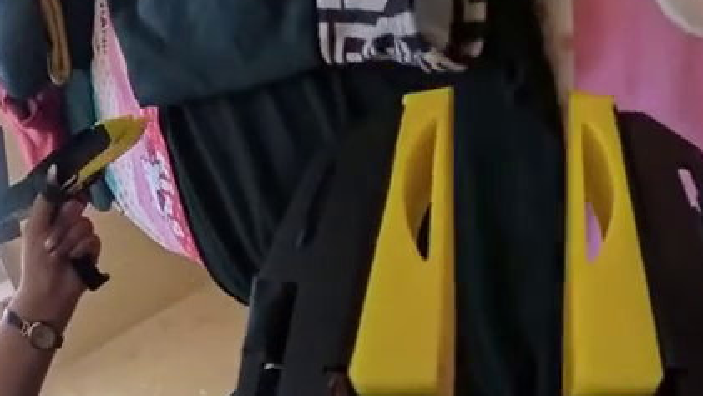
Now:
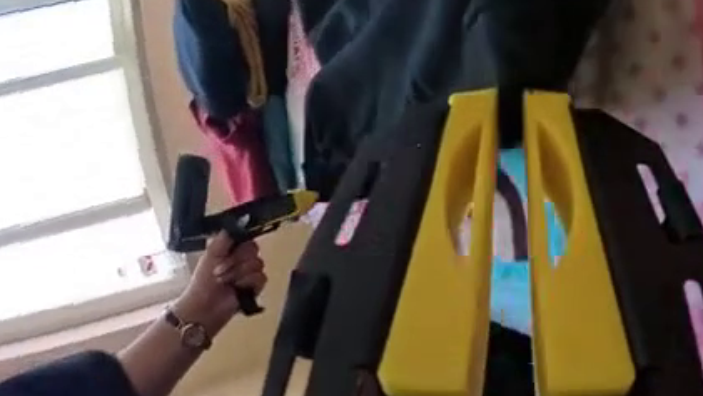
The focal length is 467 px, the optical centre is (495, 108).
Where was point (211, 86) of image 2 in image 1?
[9, 59]
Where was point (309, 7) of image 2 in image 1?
out of view
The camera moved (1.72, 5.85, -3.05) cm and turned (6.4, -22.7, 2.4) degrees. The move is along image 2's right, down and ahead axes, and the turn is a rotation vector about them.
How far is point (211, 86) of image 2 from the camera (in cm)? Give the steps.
Match in image 1: (9, 59)
Lens distortion: too large to triangulate
Depth ≈ 71.1 cm
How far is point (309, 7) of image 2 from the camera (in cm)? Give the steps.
Match in image 1: out of view, so can't triangulate
Depth ≈ 49.9 cm
